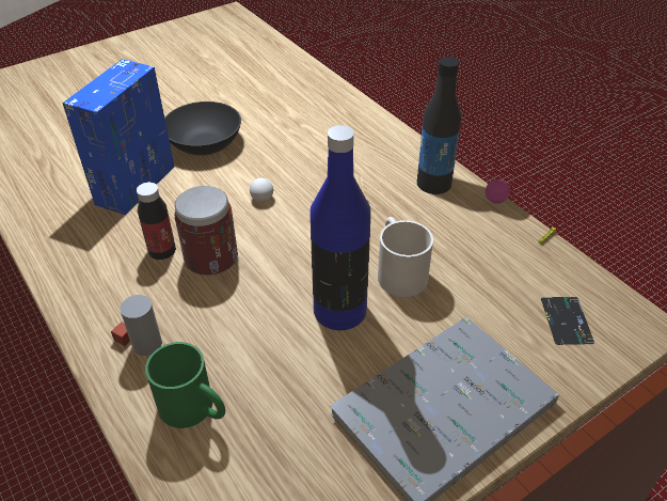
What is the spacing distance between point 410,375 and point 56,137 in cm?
83.3

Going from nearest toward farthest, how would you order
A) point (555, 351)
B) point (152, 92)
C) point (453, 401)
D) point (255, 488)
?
point (255, 488) → point (453, 401) → point (555, 351) → point (152, 92)

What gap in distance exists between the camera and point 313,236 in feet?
2.840

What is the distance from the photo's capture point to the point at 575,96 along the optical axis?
2.579 m

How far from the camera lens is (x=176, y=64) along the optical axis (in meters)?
1.493

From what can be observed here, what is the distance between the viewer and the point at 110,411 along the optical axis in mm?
867

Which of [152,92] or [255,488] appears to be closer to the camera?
[255,488]

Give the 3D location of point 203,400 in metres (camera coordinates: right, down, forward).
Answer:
(-0.157, 0.181, 0.838)

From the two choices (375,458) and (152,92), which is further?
(152,92)

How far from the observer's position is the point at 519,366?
0.891 metres

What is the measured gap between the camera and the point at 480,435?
0.820 metres

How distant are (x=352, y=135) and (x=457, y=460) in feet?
1.282

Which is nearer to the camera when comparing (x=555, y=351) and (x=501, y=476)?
(x=501, y=476)

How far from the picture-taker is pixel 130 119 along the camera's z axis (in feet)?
3.532

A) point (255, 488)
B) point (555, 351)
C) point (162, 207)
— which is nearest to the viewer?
point (255, 488)

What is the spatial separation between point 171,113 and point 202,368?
617 millimetres

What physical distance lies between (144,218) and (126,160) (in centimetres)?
14.3

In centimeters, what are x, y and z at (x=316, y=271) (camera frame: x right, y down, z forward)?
(-2.2, 2.8, 90.2)

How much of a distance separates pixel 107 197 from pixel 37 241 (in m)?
0.127

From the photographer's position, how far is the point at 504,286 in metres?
1.018

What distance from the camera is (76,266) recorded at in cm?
105.2

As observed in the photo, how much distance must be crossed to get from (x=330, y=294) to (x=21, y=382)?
1.090 m

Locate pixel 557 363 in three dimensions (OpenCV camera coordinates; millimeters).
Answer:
(297, 150, 917)
